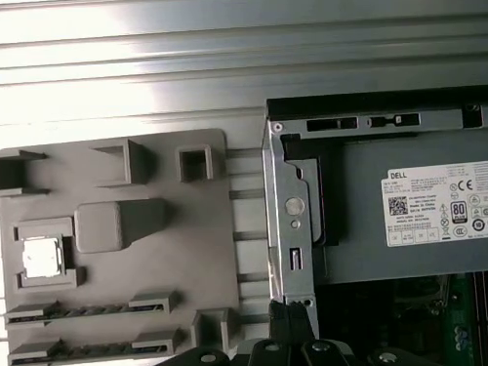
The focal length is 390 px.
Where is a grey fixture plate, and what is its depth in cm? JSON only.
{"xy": [184, 227], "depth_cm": 36.2}
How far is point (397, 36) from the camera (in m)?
0.374
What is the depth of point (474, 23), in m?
0.375
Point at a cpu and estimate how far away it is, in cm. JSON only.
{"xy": [43, 257], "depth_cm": 34.8}
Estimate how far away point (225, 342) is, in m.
0.326
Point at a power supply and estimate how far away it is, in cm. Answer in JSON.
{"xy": [437, 217], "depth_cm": 21.3}
